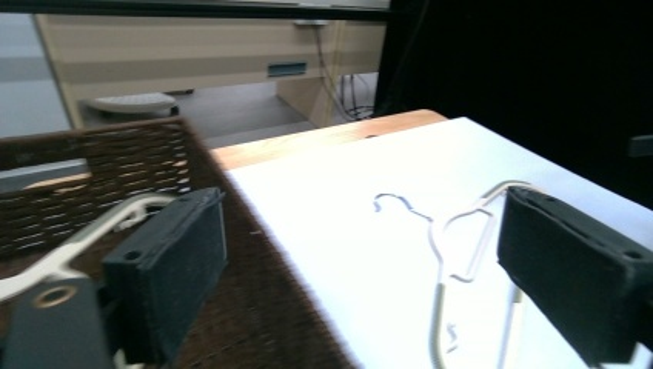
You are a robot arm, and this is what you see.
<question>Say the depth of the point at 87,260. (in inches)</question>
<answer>Its depth is about 12.4 in.</answer>
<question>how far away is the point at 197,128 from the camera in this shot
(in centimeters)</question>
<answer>That's 177.1 cm.</answer>
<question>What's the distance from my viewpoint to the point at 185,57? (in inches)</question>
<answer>Approximately 52.7 in.</answer>
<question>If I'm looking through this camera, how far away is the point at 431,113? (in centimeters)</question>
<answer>81.3 cm, roughly.</answer>
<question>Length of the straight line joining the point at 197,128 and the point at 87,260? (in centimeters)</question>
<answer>Just about 157.0 cm.</answer>
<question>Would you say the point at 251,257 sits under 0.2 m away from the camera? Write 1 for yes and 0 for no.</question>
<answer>0</answer>
